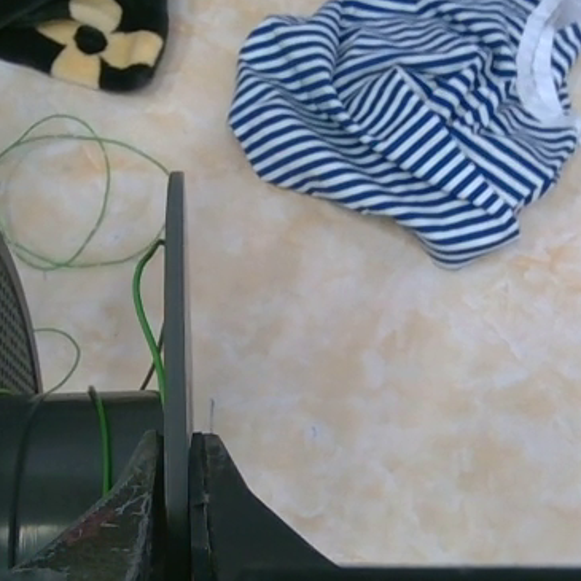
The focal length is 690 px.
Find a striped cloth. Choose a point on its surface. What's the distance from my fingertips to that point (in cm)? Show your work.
Where the fingertips would meet: pixel (188, 445), depth: about 14.9 cm
Striped cloth: pixel (401, 107), depth: about 44.3 cm
Forward = object depth - fingertip depth = 44.3 - 14.9 = 29.4 cm
Right of the fingertips: about 13.0 cm
Down from the fingertips: about -17.7 cm
Straight-line distance = sqrt(forward^2 + right^2 + down^2) = sqrt(29.4^2 + 13.0^2 + (-17.7)^2) = 36.7 cm
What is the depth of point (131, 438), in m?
0.17
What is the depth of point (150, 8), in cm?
50.6
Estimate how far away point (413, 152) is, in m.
0.44
